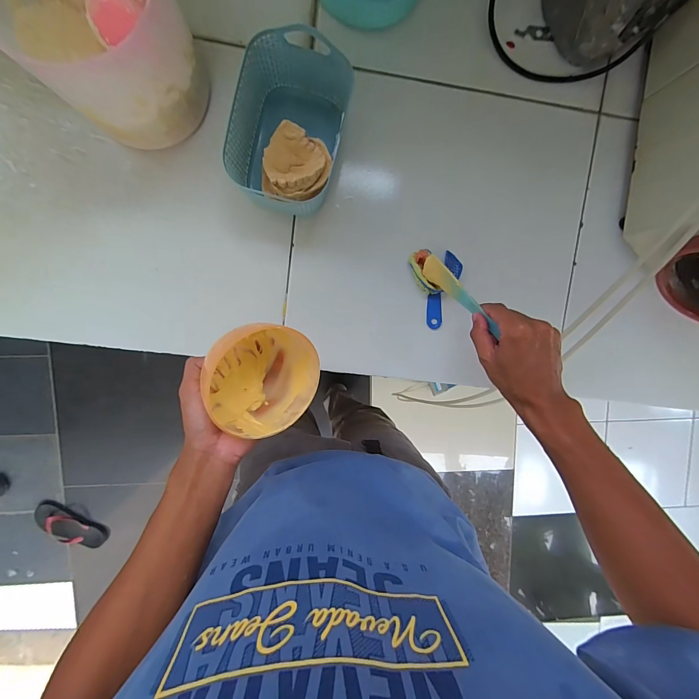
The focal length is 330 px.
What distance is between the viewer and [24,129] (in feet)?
1.35

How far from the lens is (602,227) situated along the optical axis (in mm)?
473

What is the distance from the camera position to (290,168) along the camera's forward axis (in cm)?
40.7

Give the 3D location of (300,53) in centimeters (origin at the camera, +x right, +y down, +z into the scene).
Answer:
(-5.6, -33.4, 37.7)

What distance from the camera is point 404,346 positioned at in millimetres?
476

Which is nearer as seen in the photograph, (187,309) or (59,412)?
(187,309)

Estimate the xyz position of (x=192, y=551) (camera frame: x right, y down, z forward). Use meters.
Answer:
(-0.148, 0.192, 0.317)

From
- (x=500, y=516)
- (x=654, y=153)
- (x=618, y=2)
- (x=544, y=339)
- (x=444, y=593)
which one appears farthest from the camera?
(x=500, y=516)

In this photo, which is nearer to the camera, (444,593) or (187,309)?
(444,593)

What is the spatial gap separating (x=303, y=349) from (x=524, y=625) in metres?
0.29

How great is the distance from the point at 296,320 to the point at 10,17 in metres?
0.39

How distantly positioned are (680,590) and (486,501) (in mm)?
1243

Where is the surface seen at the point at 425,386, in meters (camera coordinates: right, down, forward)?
(0.289, 0.143, 1.277)

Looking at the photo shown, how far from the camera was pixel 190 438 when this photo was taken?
331mm

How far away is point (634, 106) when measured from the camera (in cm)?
45.8

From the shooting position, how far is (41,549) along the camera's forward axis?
1.35 m

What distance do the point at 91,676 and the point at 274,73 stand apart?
0.62 m

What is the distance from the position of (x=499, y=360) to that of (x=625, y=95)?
0.44 m

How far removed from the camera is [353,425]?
2.630ft

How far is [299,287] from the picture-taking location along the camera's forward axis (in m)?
0.46

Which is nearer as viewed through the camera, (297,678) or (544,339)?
(297,678)

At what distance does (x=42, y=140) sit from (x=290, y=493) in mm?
521

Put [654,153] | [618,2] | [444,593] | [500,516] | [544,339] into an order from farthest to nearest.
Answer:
[500,516]
[654,153]
[618,2]
[544,339]
[444,593]
